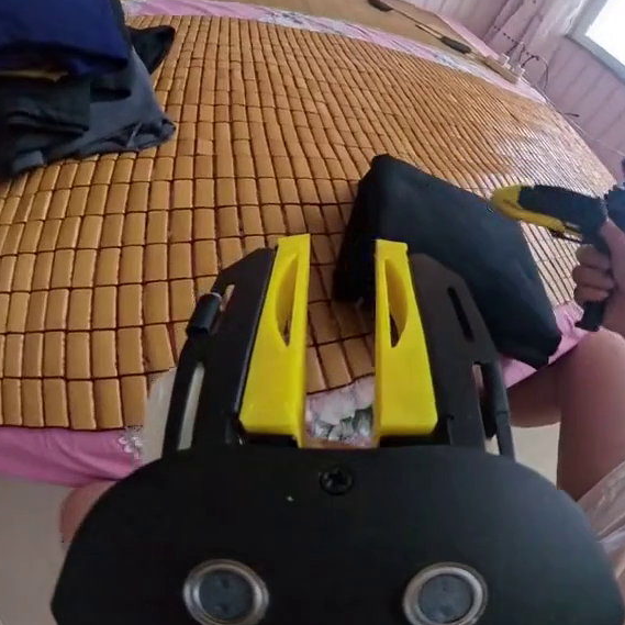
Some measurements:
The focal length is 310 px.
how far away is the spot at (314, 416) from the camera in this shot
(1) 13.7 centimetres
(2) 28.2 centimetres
2
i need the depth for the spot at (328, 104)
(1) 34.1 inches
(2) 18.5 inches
2
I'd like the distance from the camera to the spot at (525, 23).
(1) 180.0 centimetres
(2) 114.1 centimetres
2
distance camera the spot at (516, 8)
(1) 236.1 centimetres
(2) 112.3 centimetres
2
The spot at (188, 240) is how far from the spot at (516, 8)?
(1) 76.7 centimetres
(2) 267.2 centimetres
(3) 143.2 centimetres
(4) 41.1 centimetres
2
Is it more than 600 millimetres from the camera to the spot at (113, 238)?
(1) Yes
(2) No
2
